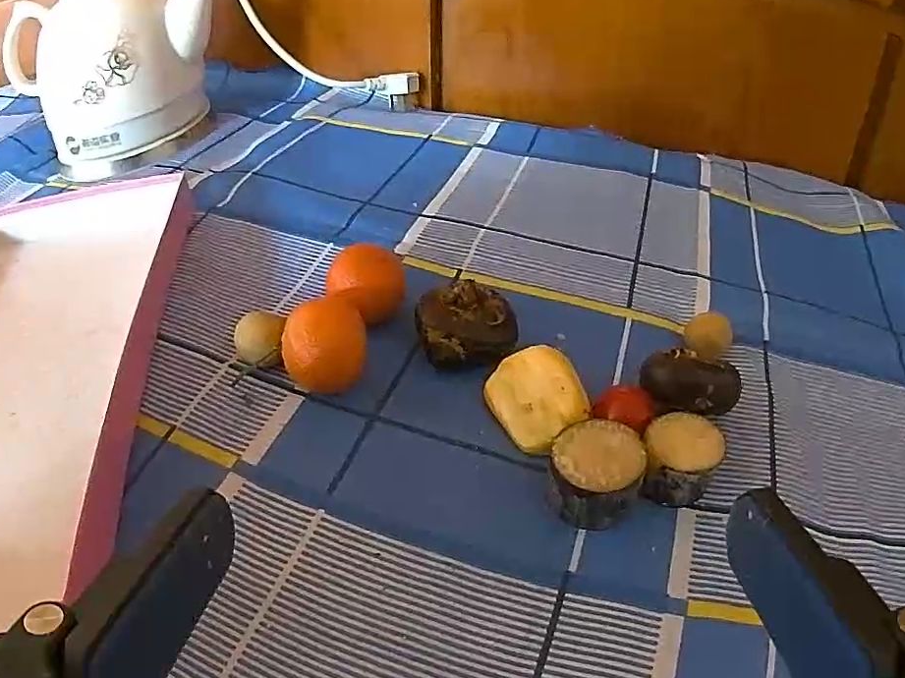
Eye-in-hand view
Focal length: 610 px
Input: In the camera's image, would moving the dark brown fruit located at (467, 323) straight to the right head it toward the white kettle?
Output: No
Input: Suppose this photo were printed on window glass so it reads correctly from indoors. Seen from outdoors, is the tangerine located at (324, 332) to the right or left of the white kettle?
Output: Left
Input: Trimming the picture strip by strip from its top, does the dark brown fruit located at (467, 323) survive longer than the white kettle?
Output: Yes
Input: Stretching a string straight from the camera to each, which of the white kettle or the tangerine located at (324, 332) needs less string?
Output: The tangerine
